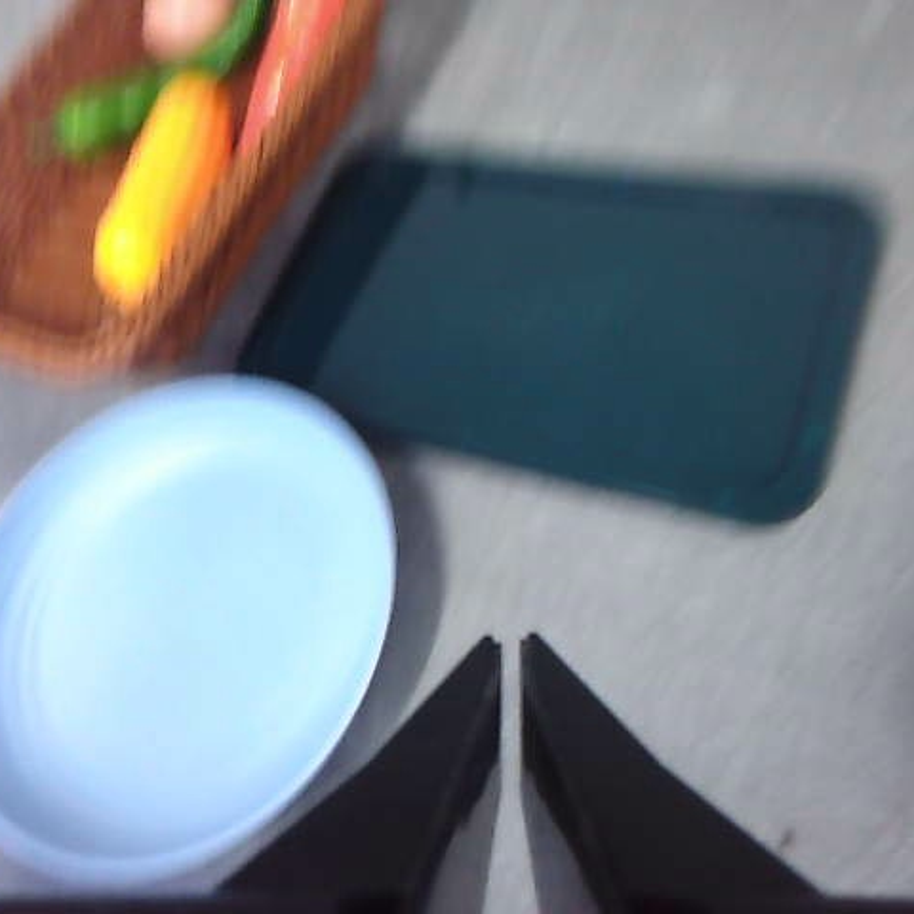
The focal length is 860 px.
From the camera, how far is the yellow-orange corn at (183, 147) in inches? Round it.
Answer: 17
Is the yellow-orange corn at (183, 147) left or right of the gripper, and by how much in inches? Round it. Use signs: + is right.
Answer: -6
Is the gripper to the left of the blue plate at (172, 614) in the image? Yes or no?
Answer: no
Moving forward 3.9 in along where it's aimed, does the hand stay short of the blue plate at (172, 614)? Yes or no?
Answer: yes
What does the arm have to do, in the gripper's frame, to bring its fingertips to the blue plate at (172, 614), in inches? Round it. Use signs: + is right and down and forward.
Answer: [-6, 5, 8]
